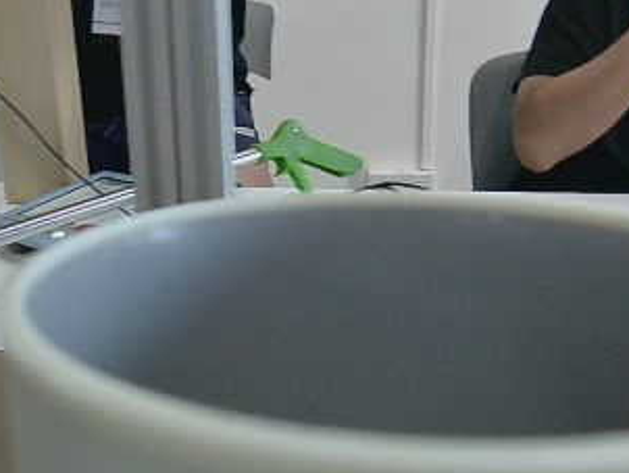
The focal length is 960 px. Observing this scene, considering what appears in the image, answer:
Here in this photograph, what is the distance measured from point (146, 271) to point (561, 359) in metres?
0.065

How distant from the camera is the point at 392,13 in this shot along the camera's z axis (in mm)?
2418

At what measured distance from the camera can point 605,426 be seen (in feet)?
0.486

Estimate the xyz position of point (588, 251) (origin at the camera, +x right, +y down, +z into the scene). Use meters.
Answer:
(0.042, 0.002, 0.150)

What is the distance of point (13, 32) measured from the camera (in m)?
1.243

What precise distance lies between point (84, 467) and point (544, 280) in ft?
0.276

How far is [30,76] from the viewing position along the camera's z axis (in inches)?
49.68

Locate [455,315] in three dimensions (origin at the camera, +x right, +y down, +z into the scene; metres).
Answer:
(0.022, 0.012, 0.151)

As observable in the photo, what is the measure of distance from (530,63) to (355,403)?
4.196ft

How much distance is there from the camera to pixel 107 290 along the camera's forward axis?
5.27 inches

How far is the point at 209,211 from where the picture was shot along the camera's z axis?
0.480 ft

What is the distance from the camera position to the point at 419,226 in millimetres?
152

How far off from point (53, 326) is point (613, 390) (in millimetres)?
84

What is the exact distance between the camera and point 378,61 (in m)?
2.462

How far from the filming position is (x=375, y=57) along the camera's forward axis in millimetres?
2458

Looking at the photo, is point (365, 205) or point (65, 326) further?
point (365, 205)

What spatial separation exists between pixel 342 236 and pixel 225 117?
0.457 metres

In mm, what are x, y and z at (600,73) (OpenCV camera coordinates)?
(363, -206, 1257)

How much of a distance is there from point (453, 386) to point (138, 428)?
0.076m
